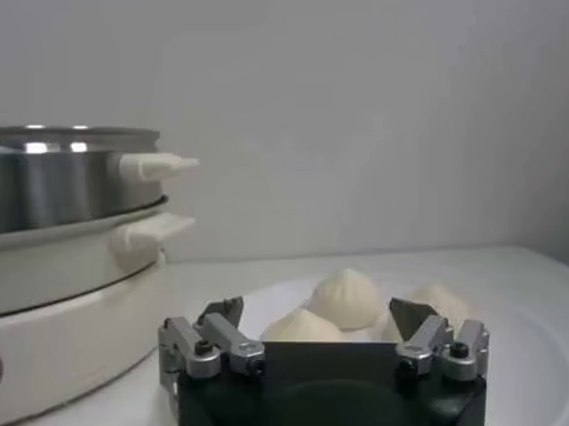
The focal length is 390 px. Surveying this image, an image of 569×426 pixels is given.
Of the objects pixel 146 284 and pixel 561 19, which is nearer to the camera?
pixel 146 284

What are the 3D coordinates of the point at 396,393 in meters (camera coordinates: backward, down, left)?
(-0.129, 0.061, -0.038)

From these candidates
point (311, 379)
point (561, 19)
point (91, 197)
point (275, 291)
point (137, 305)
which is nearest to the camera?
point (311, 379)

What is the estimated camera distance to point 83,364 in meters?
0.313

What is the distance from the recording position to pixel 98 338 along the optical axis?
12.59 inches

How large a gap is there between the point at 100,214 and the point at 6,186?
6.4 cm

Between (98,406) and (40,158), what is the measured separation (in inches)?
7.96

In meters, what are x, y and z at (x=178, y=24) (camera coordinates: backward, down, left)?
(-0.623, -0.303, 0.169)

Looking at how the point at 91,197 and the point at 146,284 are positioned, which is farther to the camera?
the point at 146,284

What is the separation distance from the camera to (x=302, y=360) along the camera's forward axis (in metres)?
0.151

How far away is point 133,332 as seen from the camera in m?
0.349

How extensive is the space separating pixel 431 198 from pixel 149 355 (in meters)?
0.495

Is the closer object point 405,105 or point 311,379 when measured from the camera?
point 311,379

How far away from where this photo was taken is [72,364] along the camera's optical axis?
0.307 metres

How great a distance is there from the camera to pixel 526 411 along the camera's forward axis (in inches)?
10.32

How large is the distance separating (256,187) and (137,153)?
1.093 ft

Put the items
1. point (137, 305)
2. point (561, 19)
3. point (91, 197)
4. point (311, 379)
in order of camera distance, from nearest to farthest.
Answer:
point (311, 379), point (91, 197), point (137, 305), point (561, 19)

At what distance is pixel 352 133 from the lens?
0.632m

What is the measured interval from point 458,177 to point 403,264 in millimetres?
179

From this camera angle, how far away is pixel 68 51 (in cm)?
64.5

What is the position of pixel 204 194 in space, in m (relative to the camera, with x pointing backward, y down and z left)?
(-0.663, -0.031, 0.136)

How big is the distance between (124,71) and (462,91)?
553 mm

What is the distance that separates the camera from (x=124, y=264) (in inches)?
13.19
